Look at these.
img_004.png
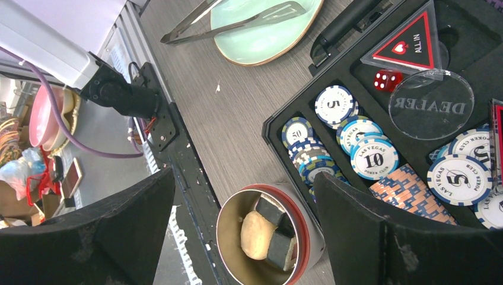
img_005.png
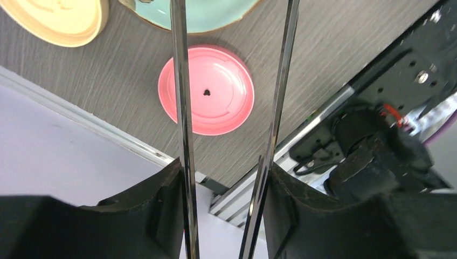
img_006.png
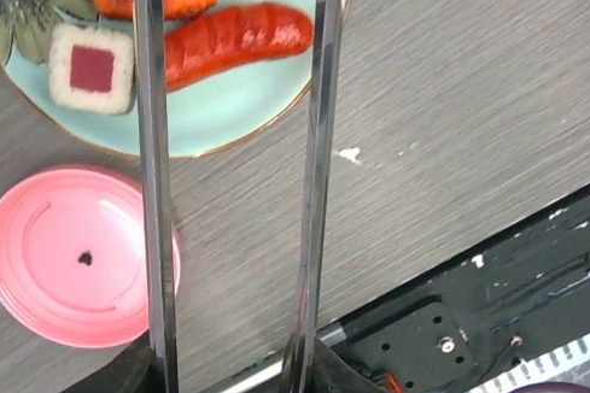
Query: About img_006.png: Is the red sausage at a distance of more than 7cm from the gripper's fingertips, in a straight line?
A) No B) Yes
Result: B)
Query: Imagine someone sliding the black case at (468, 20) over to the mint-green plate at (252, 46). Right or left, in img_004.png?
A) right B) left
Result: B)
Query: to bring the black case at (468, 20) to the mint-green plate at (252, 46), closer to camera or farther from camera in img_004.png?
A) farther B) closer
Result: A)
